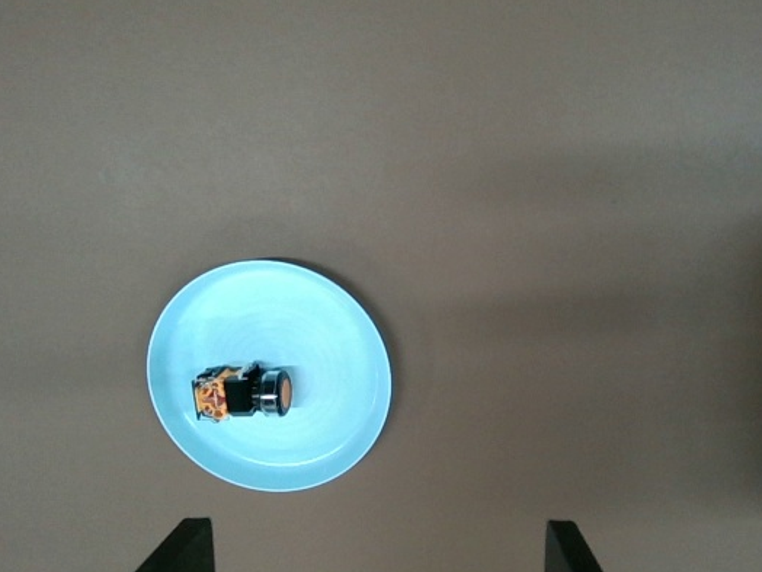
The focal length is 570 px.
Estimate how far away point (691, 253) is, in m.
0.410
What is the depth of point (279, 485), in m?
0.451
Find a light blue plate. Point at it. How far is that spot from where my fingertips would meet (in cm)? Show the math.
Where the fingertips would meet: at (379, 551), depth ≈ 16.4 cm
Light blue plate: at (272, 313), depth ≈ 42.3 cm
Forward = object depth − fingertip depth = 42.3 − 16.4 = 25.9 cm
Right of the fingertips ≈ -9.6 cm
Down from the fingertips ≈ -8.1 cm
Distance = √(forward² + right² + down²) = √(25.9² + (-9.6)² + (-8.1)²) = 28.8 cm
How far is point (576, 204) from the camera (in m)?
0.402
